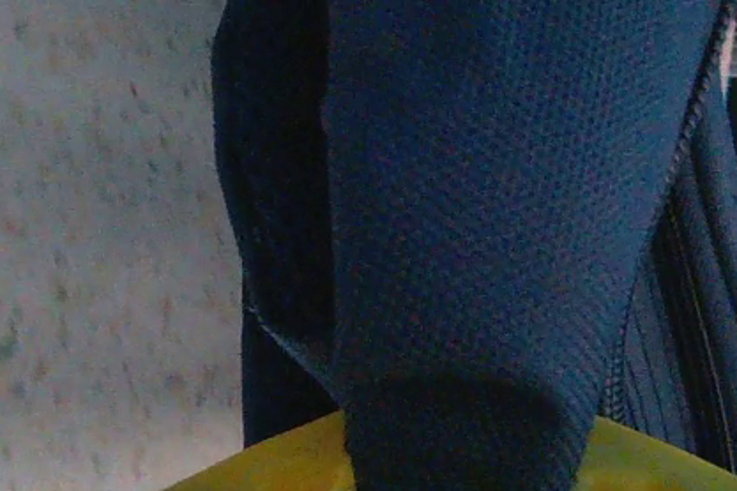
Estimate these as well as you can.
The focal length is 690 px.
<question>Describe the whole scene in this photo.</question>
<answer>A wide, dark blue piece of textured fabric or padding runs down the middle of the view, with more dark material beside it. A pale, speckled surface fills the left side. Something yellow with a curved edge shows along the bottom.</answer>
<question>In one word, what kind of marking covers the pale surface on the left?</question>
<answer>Speckles</answer>
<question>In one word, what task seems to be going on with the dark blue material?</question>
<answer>Handling</answer>
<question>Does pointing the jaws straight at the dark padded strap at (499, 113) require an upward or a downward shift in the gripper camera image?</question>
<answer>up</answer>
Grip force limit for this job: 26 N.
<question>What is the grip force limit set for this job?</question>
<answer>26 N</answer>
